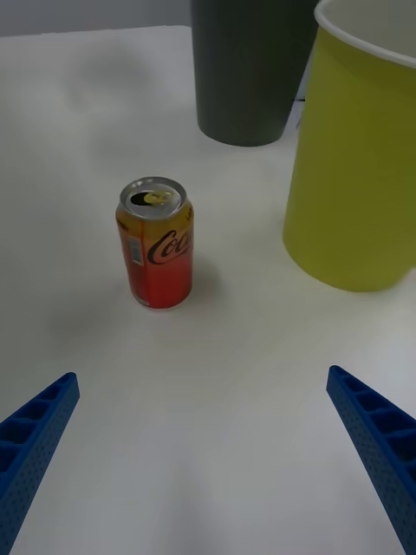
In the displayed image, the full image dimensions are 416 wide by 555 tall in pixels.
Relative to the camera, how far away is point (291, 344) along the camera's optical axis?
335 mm

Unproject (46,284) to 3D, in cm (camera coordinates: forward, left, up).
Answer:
(35.8, 16.7, -0.5)

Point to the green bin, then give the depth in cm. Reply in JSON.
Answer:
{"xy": [361, 165], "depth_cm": 27.4}

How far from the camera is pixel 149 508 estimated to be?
24.2cm

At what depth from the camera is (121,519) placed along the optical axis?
23.7 cm

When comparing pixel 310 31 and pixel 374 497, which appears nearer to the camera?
pixel 374 497

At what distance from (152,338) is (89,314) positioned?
69 mm

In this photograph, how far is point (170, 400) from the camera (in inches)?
11.58

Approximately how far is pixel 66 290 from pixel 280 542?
290 mm

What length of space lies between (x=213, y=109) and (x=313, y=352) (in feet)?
1.367

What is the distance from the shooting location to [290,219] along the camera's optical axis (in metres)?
0.392

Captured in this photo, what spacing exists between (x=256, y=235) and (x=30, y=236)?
27.2cm

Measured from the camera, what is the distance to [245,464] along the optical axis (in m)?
0.265

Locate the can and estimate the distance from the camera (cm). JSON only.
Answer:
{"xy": [156, 244], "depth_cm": 27.6}

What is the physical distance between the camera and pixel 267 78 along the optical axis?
0.485 metres

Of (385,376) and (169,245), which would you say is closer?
(169,245)

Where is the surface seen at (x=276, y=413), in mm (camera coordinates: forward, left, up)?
(292, -62, -114)

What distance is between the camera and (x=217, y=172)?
520 millimetres
